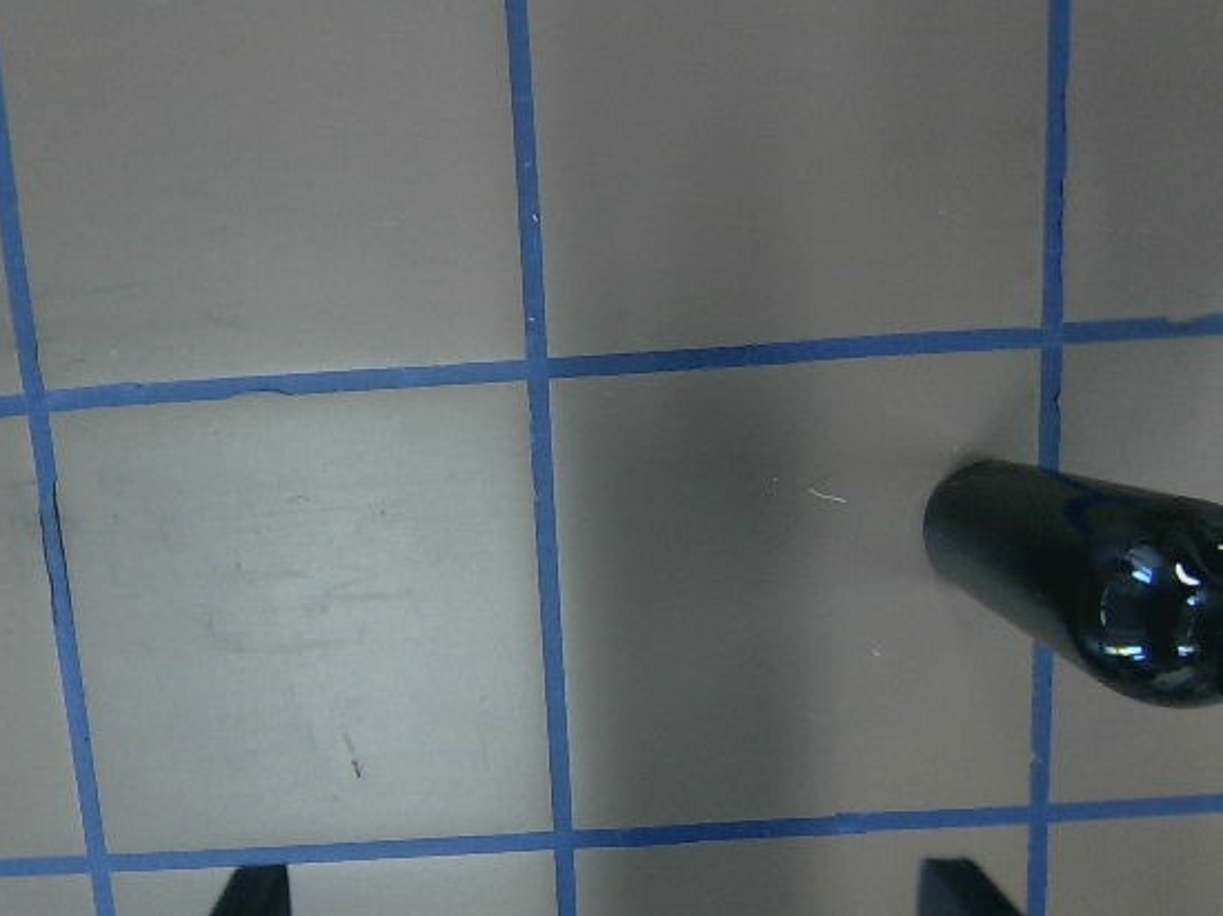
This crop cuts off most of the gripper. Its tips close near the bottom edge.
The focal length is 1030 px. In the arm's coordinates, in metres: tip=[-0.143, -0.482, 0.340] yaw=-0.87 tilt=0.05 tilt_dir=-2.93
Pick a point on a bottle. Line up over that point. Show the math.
Bottle: pixel (1106, 570)
Spot straight below the gripper: (561, 527)
Gap right in the image ~ 0.179 m
Gap up in the image ~ 0.010 m, ignoring height (the point only appears below the landing spot because of the viewpoint)
Image right, in the arm's axes = (cos(yaw), sin(yaw)) = (cos(-0.87), sin(-0.87)) = (0.645, -0.764)
Image up, in the arm's axes = (-sin(yaw), cos(yaw)) = (0.764, 0.645)
Move = gap right * image right + gap up * image up = 0.179 * (0.645, -0.764) + 0.010 * (0.764, 0.645) = (0.123, -0.130) m
Goal = tip + move = (-0.143, -0.482) + (0.123, -0.130) = (-0.020, -0.612) m
Length of the move = sqrt(0.123**2 + (-0.130)**2) = 0.179 m
Lined up before moving (within 0.02 m)? 0.179 >= 0.02, so no
